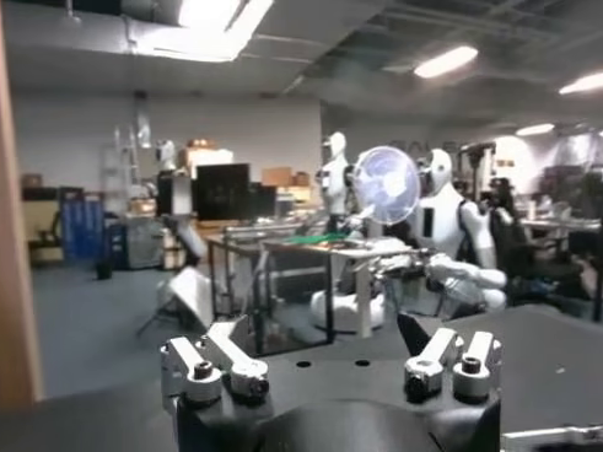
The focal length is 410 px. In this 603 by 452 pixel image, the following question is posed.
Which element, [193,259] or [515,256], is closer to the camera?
[515,256]

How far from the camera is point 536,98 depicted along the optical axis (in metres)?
6.825

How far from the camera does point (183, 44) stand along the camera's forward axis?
18.116 ft

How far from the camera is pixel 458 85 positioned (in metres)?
6.824

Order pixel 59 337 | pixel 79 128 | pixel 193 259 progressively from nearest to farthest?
pixel 59 337 < pixel 193 259 < pixel 79 128

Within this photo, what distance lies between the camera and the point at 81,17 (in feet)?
17.193

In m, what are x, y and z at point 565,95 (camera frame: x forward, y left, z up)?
(6.752, -4.512, 2.231)

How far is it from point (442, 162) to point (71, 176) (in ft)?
21.482

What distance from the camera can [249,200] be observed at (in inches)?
88.32

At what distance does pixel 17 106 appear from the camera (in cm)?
654.0

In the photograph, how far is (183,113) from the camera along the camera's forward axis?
6904 mm

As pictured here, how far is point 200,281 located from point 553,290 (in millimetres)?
2720

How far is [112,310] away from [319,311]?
6.969ft

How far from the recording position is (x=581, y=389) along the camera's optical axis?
0.522 meters

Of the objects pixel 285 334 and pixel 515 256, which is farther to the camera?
pixel 285 334

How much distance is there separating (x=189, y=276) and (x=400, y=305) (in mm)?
1840

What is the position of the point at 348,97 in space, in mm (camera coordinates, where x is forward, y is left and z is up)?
(6916, -805, 2200)

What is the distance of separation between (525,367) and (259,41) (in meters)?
5.962

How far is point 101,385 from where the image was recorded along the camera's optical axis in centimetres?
237.1

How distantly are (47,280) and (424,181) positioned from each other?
5.242m

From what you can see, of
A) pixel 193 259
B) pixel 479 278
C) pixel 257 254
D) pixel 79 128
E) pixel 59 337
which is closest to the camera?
pixel 479 278

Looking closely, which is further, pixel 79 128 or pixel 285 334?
pixel 79 128

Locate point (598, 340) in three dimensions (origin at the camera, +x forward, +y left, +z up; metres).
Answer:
(0.680, -0.514, -0.198)
